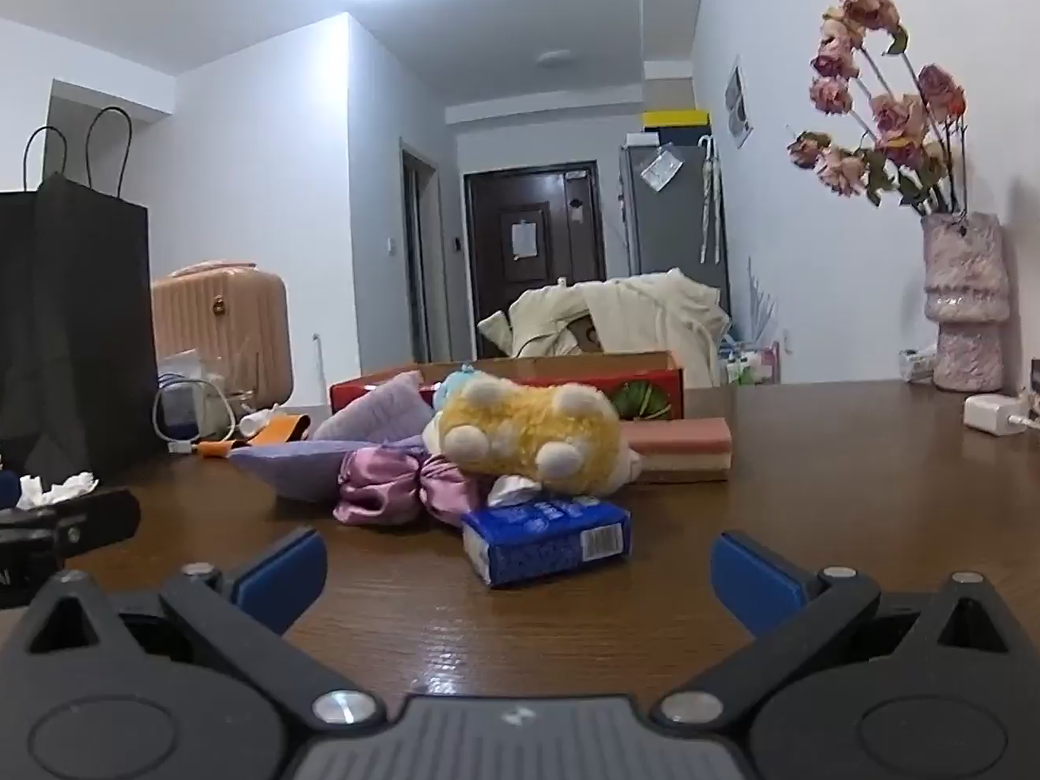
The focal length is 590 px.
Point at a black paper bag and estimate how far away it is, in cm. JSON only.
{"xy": [71, 350], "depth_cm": 46.3}
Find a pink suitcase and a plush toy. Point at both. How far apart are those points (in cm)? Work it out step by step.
Pink suitcase: pixel (225, 311), depth ≈ 79.0 cm
Plush toy: pixel (560, 436), depth ≈ 30.8 cm
Difference in the image plane ≈ 48.2 cm
Depth difference = 79.0 − 30.8 = 48.2 cm
Distance = √(difference in the image plane² + depth difference²) = √(48.2² + 48.2²) = 68.2 cm
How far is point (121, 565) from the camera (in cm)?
29.4
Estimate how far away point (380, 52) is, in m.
3.291
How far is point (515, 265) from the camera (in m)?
5.100
